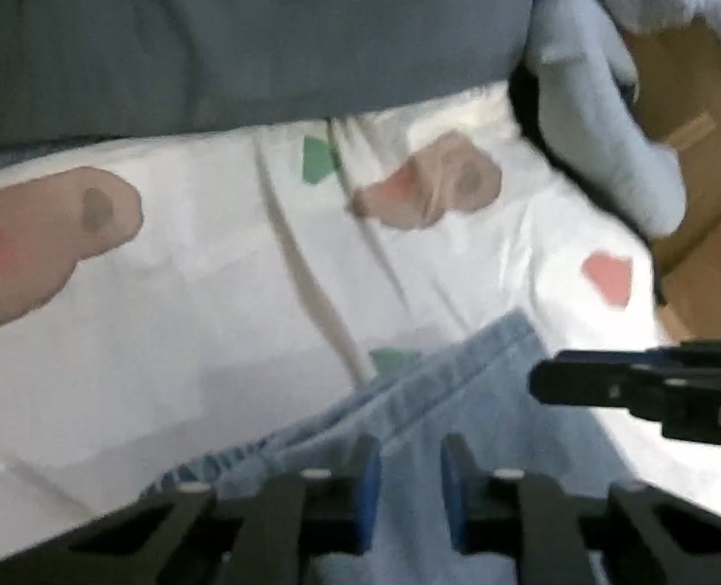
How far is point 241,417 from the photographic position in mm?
259

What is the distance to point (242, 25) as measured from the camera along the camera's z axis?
1.113 feet

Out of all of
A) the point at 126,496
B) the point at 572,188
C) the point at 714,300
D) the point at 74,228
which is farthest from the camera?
the point at 714,300

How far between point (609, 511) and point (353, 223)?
1.072 feet

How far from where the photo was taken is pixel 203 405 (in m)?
0.26

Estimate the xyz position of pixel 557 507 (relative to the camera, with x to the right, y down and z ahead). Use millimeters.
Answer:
(32, 35, 82)

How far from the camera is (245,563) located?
69 millimetres

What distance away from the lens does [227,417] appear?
0.840ft

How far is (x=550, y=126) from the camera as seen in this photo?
516 millimetres

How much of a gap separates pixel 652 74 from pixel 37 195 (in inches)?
27.26

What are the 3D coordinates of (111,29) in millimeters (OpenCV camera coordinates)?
(-151, -157, 284)

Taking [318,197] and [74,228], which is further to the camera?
[318,197]

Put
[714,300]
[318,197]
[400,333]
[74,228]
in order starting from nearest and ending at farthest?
1. [74,228]
2. [400,333]
3. [318,197]
4. [714,300]

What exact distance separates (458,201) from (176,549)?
403mm

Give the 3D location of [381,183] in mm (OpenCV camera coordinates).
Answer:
(16, -86, 435)

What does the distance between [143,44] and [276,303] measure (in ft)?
0.60

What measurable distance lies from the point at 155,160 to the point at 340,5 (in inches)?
6.80

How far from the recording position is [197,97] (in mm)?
360

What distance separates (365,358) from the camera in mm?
314

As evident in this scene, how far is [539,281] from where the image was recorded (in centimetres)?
42.6

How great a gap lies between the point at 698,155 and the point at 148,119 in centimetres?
61.6

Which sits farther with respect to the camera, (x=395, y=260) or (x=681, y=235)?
(x=681, y=235)
